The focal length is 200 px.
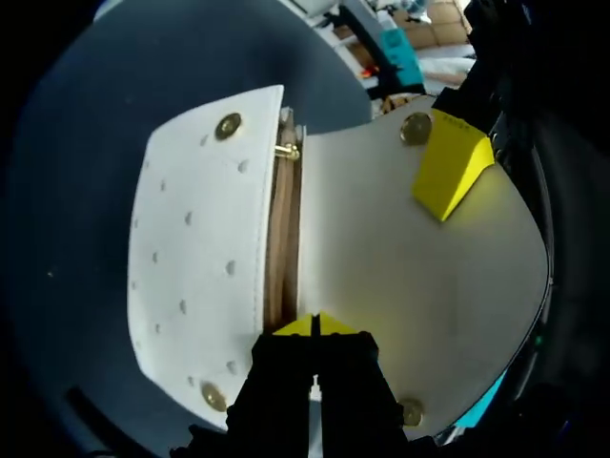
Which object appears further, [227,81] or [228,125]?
[227,81]

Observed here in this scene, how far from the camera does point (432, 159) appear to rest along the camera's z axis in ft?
0.212

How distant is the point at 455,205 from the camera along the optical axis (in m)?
0.068

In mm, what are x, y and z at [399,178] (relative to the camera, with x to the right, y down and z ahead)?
(42, -29, 91)

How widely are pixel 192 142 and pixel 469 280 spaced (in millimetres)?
159

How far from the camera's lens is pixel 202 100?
17.6 centimetres

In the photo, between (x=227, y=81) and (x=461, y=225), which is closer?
(x=461, y=225)

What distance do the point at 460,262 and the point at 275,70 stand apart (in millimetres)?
368

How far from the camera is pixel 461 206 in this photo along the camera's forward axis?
68mm

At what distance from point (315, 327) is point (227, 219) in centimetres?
6.5

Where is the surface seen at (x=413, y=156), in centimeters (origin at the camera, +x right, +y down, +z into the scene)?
(4.9, -4.0, 8.7)

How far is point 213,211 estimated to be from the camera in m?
0.089

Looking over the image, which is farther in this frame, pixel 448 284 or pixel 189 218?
pixel 189 218

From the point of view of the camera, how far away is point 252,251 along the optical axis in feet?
0.268

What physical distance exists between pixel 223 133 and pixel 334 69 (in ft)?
1.559

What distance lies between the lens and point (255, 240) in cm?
8.2

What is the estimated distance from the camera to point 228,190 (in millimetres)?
88

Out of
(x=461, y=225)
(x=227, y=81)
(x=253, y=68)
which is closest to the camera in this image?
(x=461, y=225)

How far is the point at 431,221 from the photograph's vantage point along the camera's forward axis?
0.079 meters

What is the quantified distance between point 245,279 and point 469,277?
93mm

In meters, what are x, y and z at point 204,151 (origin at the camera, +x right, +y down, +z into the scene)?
(-0.062, -0.048, 0.095)

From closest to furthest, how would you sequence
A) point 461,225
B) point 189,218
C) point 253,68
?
point 461,225, point 189,218, point 253,68

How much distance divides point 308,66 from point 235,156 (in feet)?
1.258
